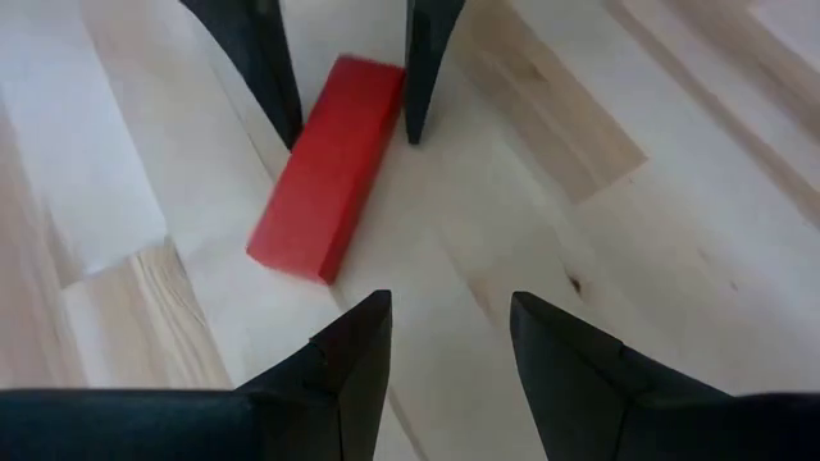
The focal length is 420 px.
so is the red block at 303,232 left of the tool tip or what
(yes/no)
yes

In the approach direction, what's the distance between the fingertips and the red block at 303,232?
around 4.0 cm

